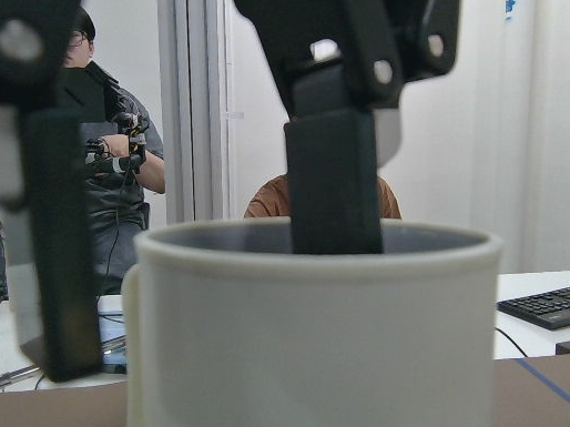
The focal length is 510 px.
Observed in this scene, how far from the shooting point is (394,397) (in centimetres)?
9.1

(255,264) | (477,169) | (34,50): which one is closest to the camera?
(255,264)

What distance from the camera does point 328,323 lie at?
8.8cm

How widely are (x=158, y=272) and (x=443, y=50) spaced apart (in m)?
0.12

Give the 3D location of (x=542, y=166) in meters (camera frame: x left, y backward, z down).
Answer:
(-1.122, -2.285, -0.203)

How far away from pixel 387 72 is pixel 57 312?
0.368 feet

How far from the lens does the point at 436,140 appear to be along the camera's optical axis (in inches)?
104.13

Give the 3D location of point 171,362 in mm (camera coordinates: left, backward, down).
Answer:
(22, -99, 29)

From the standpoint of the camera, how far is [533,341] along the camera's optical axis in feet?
3.20

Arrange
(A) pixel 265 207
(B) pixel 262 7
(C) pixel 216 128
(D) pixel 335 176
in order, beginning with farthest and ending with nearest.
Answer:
(A) pixel 265 207
(C) pixel 216 128
(B) pixel 262 7
(D) pixel 335 176

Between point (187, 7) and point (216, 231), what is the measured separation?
374 millimetres

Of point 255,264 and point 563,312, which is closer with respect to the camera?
point 255,264

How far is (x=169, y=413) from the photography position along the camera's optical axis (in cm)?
10.3

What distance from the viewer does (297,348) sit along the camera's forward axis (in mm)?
87

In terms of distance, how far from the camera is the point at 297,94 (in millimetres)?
166

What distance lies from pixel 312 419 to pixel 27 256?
8.1cm

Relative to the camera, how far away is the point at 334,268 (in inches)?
3.46

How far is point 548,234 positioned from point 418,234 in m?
2.31

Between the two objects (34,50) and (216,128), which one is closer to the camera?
(34,50)

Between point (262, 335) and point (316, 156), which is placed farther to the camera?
point (316, 156)

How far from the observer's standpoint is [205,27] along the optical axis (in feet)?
1.73

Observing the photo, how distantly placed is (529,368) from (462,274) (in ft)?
2.07

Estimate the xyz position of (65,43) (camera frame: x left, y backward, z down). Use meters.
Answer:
(0.052, -0.120, -0.040)
